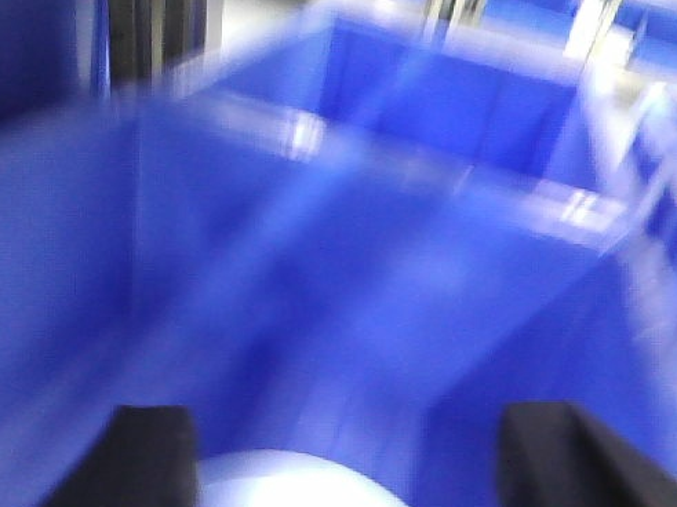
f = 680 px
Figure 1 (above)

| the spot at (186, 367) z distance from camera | 48.3 cm |
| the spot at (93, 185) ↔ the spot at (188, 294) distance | 11.2 cm |
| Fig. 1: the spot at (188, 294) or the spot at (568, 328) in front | the spot at (568, 328) |
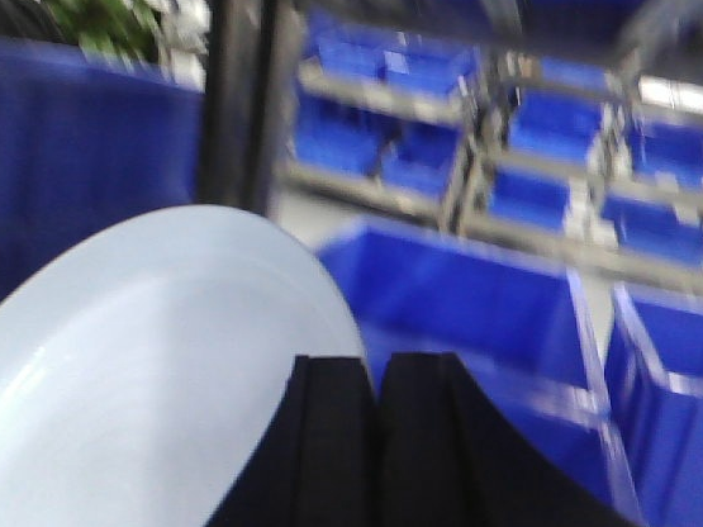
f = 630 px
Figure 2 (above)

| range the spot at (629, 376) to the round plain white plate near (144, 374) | 64.4 cm |
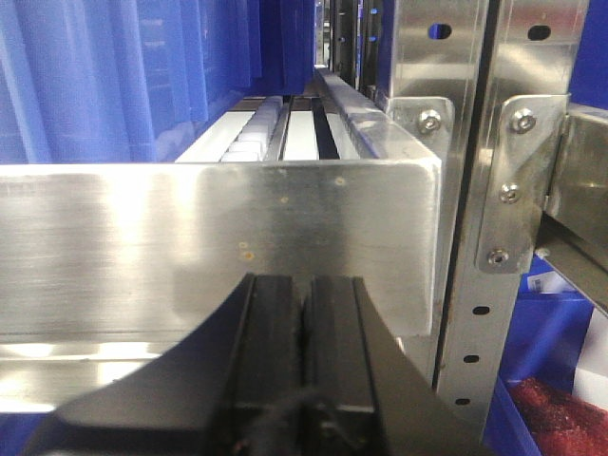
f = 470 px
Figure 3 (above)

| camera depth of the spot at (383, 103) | 28.8 cm |
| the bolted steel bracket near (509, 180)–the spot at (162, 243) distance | 22.6 cm |
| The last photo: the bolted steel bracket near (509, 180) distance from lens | 29.8 cm |
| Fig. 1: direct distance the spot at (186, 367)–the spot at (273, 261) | 9.8 cm |
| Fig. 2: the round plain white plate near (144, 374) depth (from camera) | 19.8 cm |
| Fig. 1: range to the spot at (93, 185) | 43.4 cm |
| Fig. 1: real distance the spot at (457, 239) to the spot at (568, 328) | 9.3 cm |
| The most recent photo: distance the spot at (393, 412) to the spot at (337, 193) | 10.0 cm |
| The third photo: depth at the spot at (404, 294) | 18.0 cm |
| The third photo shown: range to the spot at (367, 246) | 16.6 cm |
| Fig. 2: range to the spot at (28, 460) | 19.5 cm |
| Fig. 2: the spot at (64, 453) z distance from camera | 19.4 cm |
